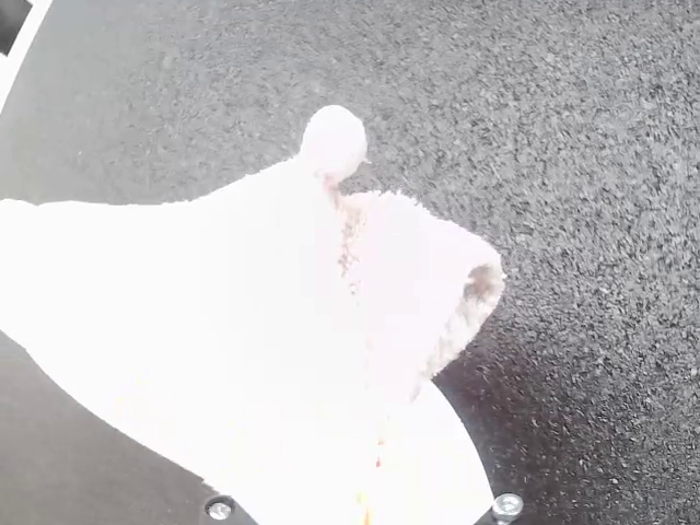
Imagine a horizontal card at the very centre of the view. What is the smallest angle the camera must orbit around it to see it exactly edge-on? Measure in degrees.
About 51 deg
